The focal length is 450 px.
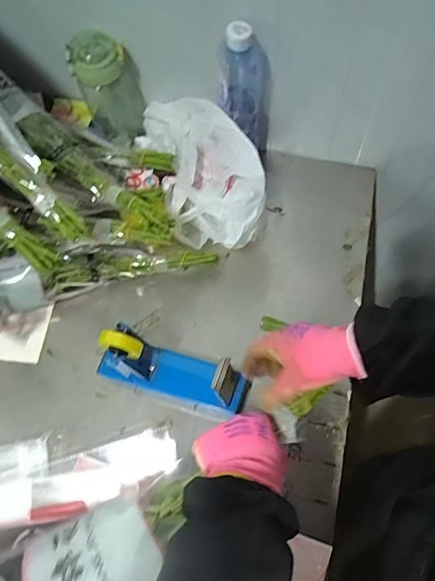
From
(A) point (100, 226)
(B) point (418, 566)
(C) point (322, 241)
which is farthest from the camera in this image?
(C) point (322, 241)

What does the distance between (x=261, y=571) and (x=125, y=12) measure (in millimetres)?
746

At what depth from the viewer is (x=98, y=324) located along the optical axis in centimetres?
69.3

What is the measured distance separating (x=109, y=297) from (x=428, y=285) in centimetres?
81.7

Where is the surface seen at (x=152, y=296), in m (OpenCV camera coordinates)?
(-0.099, 0.011, 0.699)

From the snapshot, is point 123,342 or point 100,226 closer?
point 123,342

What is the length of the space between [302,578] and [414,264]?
2.570 ft

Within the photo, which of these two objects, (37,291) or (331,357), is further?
(37,291)

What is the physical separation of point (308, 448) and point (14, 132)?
0.539 metres

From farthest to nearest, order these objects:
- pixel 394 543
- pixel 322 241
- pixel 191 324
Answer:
pixel 322 241 > pixel 191 324 > pixel 394 543

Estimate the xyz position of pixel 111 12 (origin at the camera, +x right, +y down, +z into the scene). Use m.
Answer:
(-0.156, -0.409, 0.712)

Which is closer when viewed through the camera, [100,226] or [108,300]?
[100,226]

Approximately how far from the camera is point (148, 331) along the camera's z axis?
670 mm

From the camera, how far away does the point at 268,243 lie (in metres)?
0.742

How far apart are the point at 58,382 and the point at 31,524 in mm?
189

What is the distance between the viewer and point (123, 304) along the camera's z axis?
70.5 centimetres

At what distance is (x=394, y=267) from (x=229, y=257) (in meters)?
0.552

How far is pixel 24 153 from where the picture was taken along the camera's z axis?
0.556m

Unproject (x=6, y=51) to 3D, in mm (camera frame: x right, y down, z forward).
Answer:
(-335, -378, 770)

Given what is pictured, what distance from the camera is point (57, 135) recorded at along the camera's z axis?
643 mm

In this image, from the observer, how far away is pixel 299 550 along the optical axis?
0.531m

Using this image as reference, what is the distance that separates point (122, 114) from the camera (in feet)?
2.451

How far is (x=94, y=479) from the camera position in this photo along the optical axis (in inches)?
22.83
